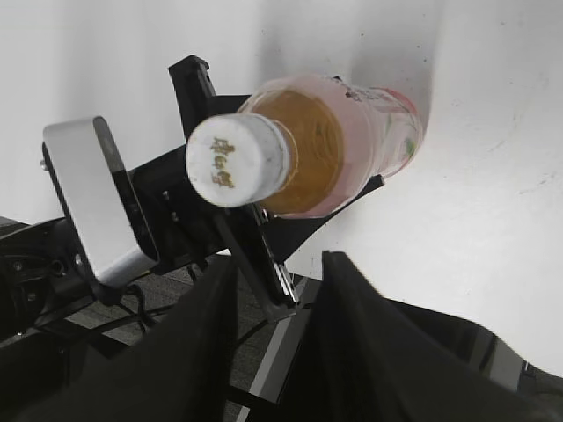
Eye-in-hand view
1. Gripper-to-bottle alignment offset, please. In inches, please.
Right: 0.4 inches / up: 1.1 inches
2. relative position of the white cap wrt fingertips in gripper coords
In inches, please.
Left: 0.4 inches / up: 1.3 inches / forward: 0.7 inches
